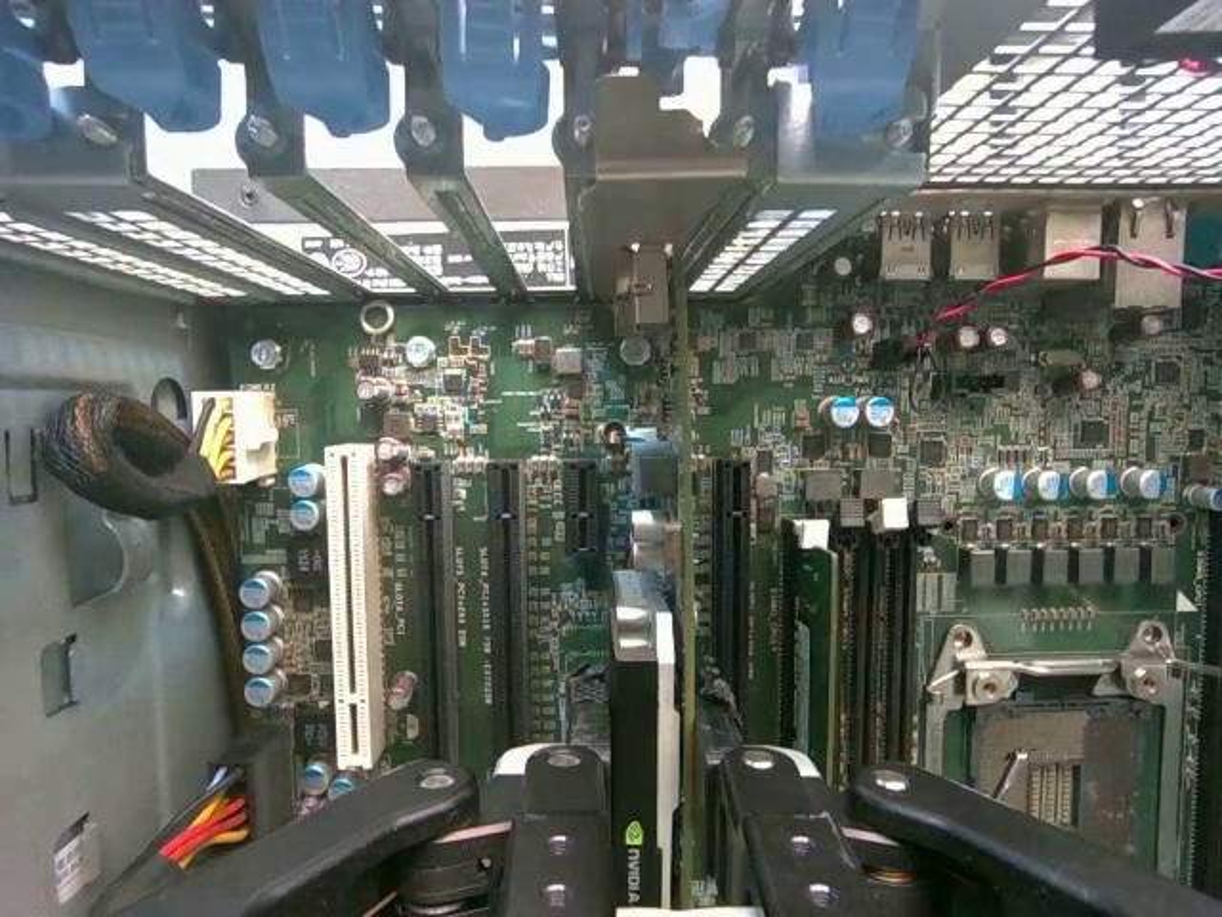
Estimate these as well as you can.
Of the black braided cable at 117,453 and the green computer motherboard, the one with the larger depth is the green computer motherboard.
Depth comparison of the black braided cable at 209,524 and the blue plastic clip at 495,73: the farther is the black braided cable.
